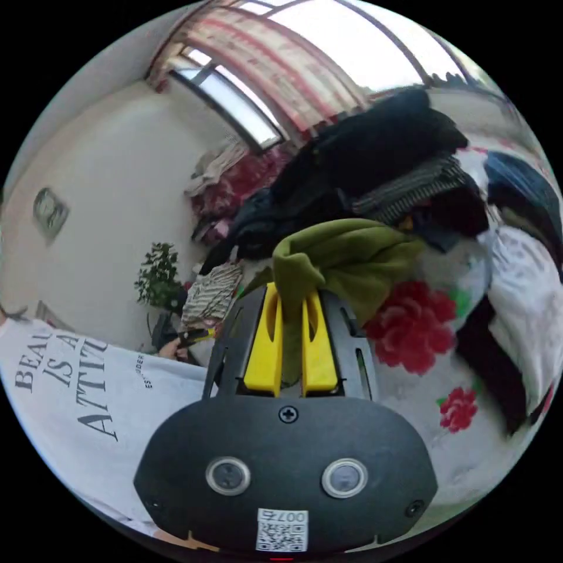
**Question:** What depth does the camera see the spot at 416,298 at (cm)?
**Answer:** Along the camera's viewing axis, the spot at 416,298 is 31.2cm out.

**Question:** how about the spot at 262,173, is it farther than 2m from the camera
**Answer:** No.

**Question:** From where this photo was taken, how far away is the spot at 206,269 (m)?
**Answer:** The estimated depth of the spot at 206,269 from the camera is 1.284m.

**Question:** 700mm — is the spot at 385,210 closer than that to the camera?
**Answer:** Yes.

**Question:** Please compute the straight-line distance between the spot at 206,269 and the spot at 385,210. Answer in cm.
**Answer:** The actual distance between the spot at 206,269 and the spot at 385,210 is close to 128.7cm.

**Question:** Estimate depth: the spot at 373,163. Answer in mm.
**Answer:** The spot at 373,163 appears at a camera distance of 299mm.

